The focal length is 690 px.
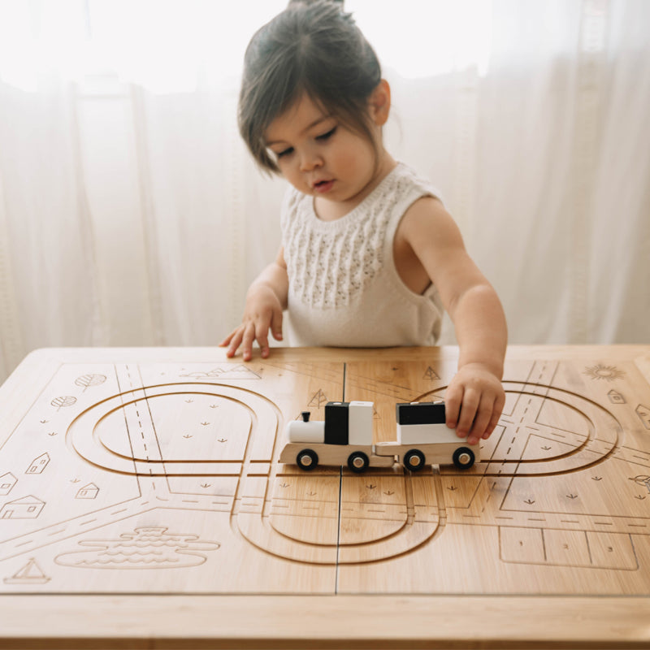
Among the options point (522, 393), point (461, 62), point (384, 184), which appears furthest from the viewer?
point (461, 62)

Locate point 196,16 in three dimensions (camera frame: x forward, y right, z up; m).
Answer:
(1.50, -0.28, 0.67)

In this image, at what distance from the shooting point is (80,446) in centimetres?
72

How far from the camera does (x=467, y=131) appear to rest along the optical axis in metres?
1.58

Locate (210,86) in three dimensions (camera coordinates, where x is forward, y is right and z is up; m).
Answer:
(1.57, -0.26, 0.54)

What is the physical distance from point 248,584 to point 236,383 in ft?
1.19

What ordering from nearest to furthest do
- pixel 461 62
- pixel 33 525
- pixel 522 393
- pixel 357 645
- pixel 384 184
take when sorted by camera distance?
pixel 357 645 < pixel 33 525 < pixel 522 393 < pixel 384 184 < pixel 461 62

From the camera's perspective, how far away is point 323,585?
0.52m

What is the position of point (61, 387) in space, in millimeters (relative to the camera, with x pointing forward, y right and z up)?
(858, -327, -77)

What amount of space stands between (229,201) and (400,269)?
2.39ft

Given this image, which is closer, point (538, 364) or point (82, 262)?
point (538, 364)

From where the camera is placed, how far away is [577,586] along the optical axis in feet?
1.69

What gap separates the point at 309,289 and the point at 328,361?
0.67 feet

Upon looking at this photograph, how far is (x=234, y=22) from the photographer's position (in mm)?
1506

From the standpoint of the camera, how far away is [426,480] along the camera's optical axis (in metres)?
0.65

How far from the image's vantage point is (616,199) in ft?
5.34

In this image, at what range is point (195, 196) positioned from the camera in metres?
1.64

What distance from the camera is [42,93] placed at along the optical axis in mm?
1553

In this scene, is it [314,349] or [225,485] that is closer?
[225,485]

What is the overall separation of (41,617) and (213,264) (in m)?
1.25

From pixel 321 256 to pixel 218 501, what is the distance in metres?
0.53

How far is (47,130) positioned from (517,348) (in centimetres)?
120

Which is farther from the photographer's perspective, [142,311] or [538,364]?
[142,311]
